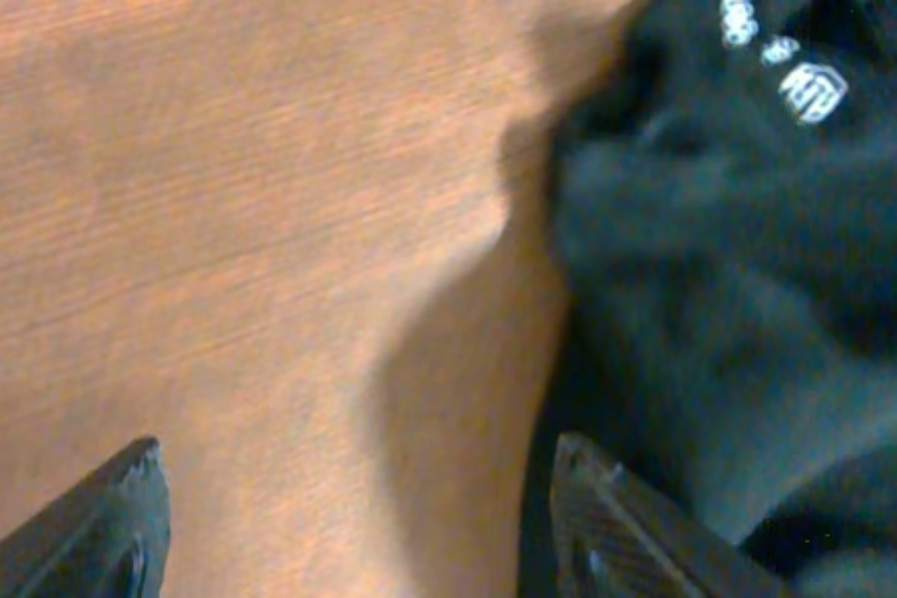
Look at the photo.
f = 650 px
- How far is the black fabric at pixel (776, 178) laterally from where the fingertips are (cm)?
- 15.7 cm right
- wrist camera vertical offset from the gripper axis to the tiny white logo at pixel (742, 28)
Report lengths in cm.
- 3.7 cm up
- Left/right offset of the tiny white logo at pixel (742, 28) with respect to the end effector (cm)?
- 14.2 cm right
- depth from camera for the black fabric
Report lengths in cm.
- 24.4 cm
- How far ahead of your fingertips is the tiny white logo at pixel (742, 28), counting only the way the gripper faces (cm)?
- 18.1 cm
